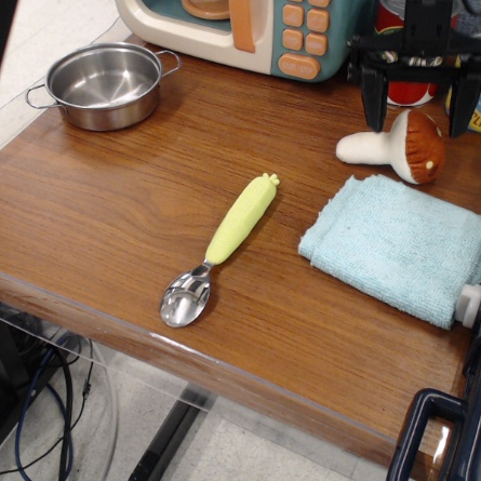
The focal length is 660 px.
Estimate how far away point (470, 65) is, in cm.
43.7
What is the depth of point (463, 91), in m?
0.441
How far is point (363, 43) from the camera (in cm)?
44.8
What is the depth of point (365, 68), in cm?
45.2
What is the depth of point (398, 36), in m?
0.453
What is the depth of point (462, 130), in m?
0.461
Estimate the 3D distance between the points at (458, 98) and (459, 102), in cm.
0.3
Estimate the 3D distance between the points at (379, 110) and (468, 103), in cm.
6.0
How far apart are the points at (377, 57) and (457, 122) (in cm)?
7.2
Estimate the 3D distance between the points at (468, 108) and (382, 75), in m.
0.063
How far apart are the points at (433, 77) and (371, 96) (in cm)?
4.4
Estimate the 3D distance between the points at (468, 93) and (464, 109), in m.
0.013
